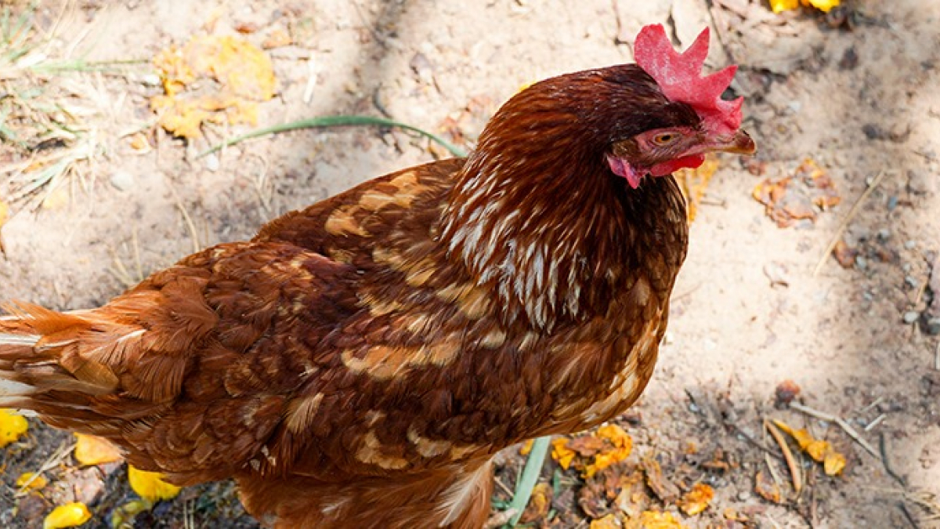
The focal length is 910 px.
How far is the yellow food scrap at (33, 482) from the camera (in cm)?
253.3
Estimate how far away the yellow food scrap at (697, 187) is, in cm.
295.1
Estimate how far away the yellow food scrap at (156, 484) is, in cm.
251.4
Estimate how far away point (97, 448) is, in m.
2.555
